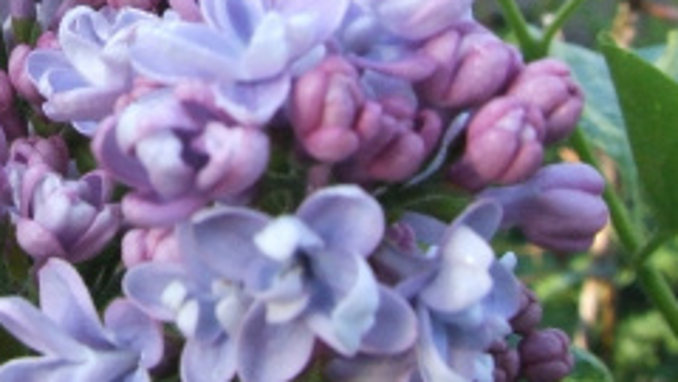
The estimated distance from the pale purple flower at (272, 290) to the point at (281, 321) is 0.4cm.
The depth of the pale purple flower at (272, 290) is 19.6cm.
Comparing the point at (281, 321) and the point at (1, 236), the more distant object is the point at (1, 236).
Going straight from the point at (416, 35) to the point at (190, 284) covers 3.2cm.
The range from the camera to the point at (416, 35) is 21.0cm.
